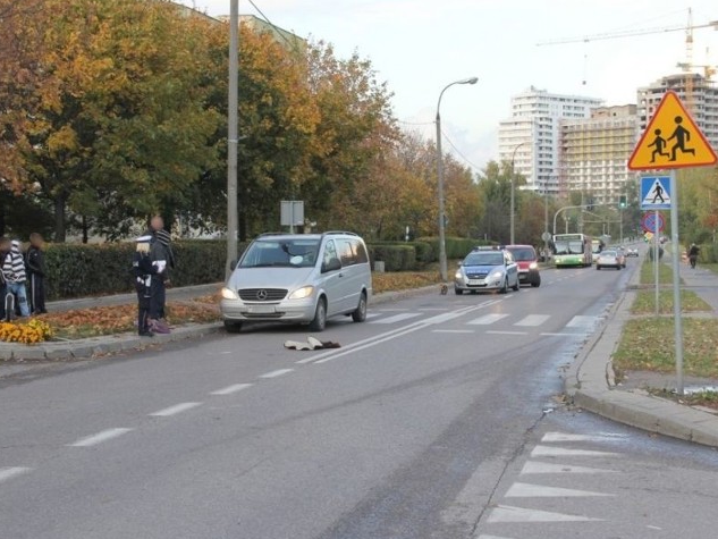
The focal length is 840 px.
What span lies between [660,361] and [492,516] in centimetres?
690

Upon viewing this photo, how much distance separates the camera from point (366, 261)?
65.4 feet

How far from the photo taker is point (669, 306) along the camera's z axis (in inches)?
856

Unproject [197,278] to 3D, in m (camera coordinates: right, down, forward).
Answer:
(-5.62, 0.32, 29.13)

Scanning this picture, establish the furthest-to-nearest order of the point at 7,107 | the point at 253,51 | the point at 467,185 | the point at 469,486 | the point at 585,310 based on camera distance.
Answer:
the point at 467,185 > the point at 253,51 > the point at 585,310 > the point at 7,107 > the point at 469,486

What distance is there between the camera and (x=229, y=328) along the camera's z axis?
16619 millimetres

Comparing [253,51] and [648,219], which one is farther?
[253,51]

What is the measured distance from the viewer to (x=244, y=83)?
30.7 m

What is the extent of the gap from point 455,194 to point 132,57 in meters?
47.5

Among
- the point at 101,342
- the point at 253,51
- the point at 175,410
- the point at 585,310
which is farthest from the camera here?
the point at 253,51

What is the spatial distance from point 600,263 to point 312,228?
30154mm

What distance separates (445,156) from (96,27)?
53.0m

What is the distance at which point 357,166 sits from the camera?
118ft

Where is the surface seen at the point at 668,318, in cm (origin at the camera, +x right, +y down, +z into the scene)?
(674, 106, 1822)

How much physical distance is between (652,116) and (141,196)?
18.9 meters

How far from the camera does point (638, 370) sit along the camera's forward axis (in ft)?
34.7

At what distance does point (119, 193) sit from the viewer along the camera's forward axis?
86.8ft

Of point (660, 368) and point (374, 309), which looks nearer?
point (660, 368)

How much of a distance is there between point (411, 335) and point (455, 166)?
59969 millimetres

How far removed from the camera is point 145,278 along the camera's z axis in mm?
14328

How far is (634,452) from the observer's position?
6906mm

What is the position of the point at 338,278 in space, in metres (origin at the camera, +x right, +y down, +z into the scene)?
(-0.43, 0.19, 17.53)
